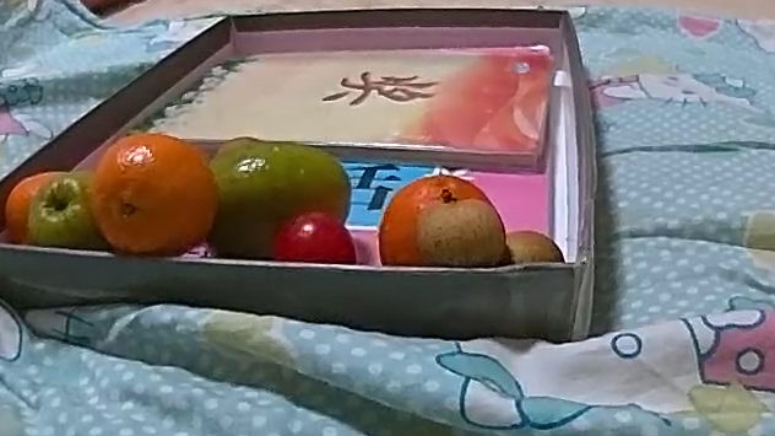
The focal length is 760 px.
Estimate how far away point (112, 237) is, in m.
0.222
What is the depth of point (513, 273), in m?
0.196
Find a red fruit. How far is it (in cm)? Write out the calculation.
Position in the image: (312, 240)
Edges: (275, 237), (351, 237)
Size in the image = 351 - 275 = 76 px
True size ≈ 2.4 cm
Depth = focal length · true size / size in the image = 760 · 2.4 / 76 = 24.0 cm
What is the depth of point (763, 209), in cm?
24.7
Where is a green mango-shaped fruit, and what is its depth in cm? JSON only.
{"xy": [271, 184], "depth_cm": 24.3}
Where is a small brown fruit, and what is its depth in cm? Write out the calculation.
Position in the image: (461, 233)
Edges: (416, 233), (504, 233)
Size in the image = 504 - 416 = 88 px
True size ≈ 2.4 cm
Depth = focal length · true size / size in the image = 760 · 2.4 / 88 = 20.7 cm
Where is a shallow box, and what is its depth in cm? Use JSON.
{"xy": [413, 300], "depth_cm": 20.6}
